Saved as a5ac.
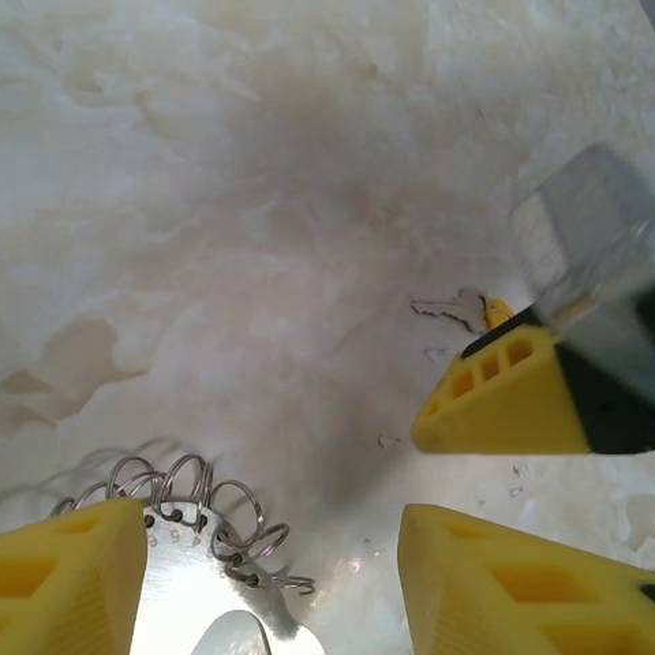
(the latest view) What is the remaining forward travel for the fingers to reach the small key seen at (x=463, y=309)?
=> 178 mm
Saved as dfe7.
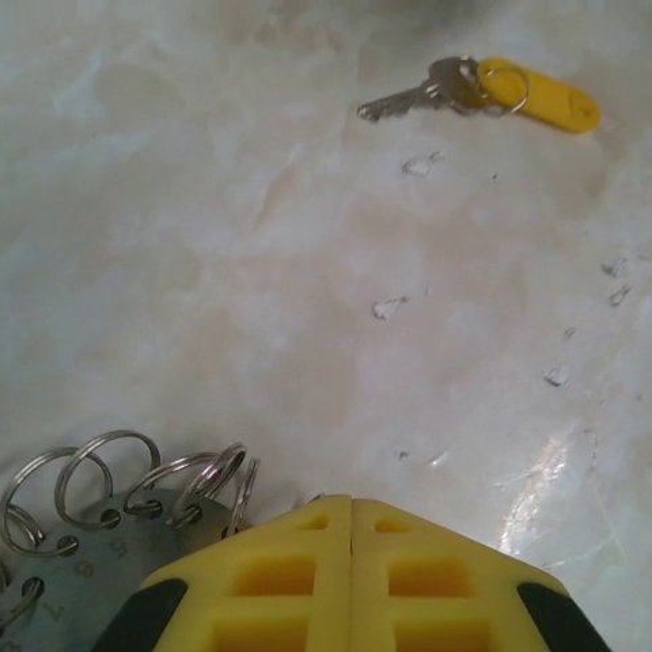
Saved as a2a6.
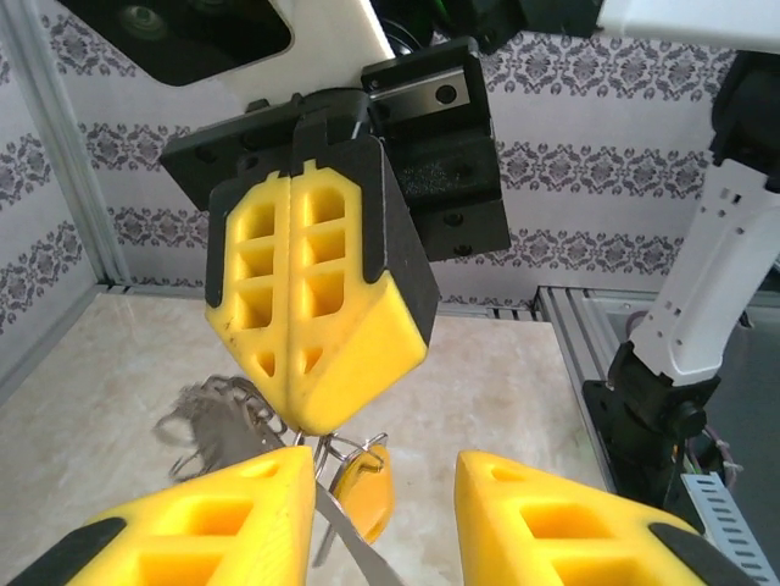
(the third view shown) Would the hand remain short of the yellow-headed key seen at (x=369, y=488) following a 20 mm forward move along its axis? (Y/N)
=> Y
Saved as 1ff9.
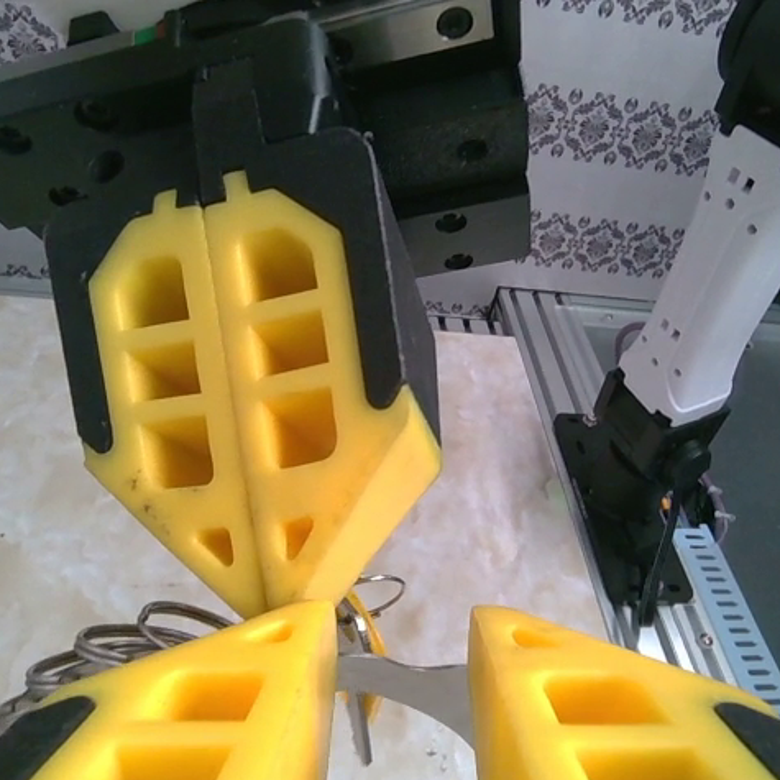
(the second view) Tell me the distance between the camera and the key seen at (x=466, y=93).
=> 185 mm
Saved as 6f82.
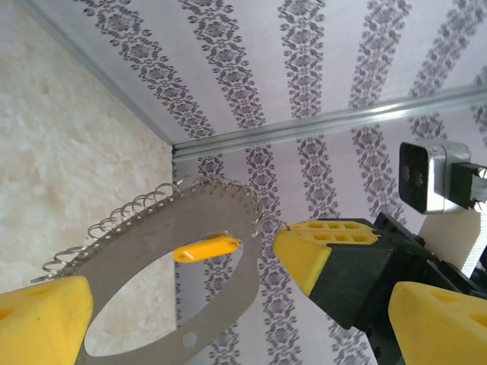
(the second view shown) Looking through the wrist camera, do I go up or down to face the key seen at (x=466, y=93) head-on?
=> Up
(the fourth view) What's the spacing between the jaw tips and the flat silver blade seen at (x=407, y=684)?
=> 29 mm
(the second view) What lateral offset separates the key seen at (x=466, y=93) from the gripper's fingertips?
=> 39 mm to the right
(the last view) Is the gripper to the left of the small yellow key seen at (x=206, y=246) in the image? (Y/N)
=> N
